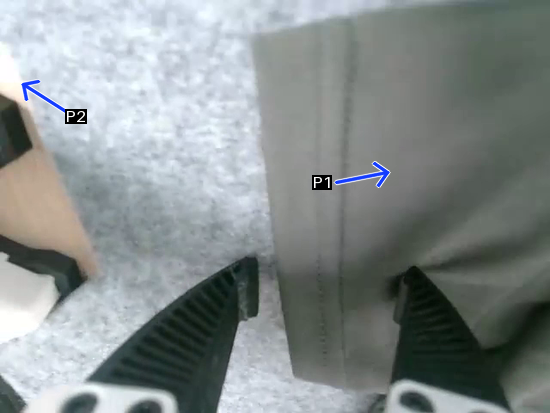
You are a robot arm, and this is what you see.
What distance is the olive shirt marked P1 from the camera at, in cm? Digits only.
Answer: 10.0
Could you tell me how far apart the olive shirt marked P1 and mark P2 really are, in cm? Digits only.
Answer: 9.2
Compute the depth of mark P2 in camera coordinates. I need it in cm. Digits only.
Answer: 9.3
